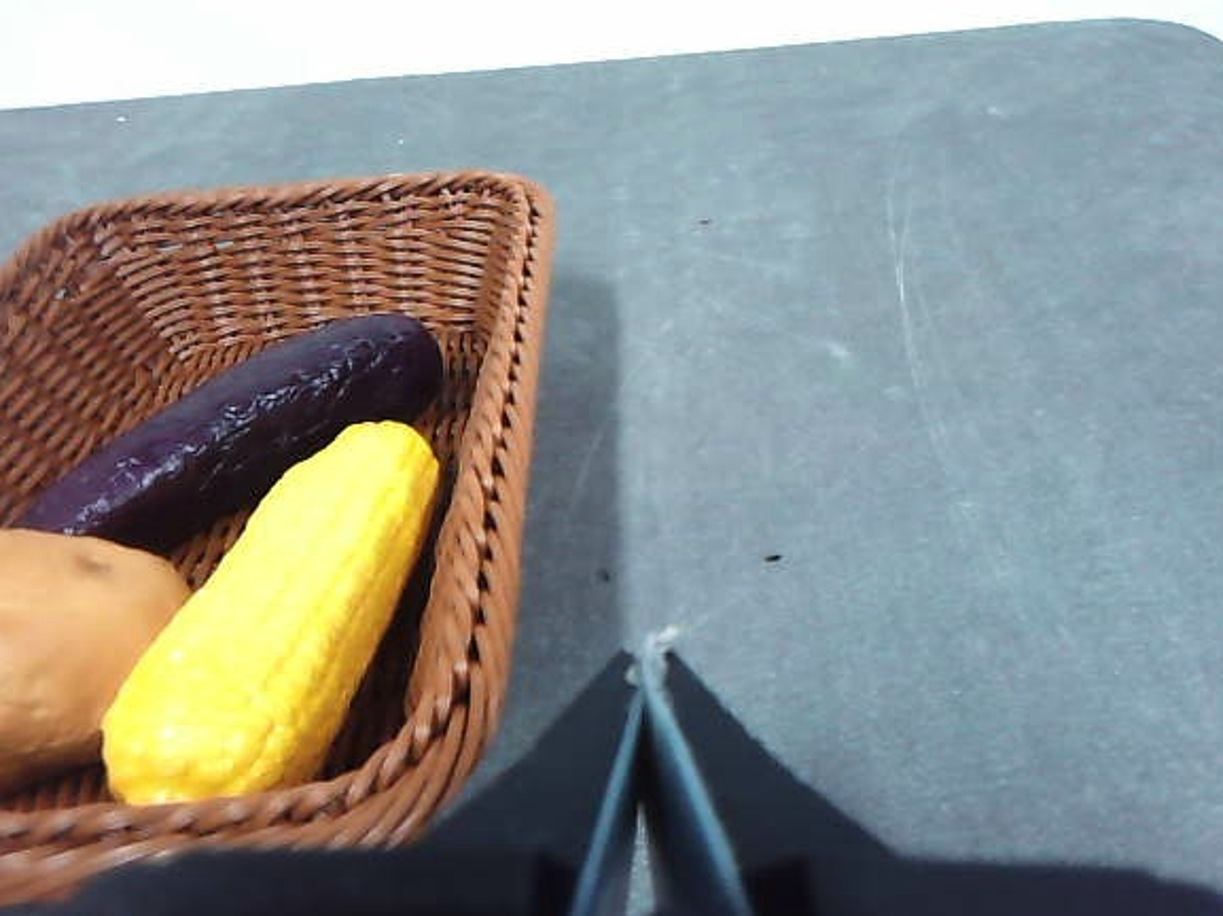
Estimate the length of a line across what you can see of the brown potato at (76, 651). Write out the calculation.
Actual size ≈ 5.1 cm
Edge pixels: (76, 537), (76, 764)
Size in pixels = 764 - 537 = 227 px
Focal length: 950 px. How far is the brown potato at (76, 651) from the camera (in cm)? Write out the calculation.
Distance = focal length × actual size / size in pixels = 950 × 5.1 / 227 = 21.3 cm
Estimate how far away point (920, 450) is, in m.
0.333
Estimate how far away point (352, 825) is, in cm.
16.2
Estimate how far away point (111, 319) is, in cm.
36.4
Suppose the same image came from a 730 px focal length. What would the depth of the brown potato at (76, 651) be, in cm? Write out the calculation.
Distance = focal length × actual size / size in pixels = 730 × 5.1 / 227 = 16.4 cm
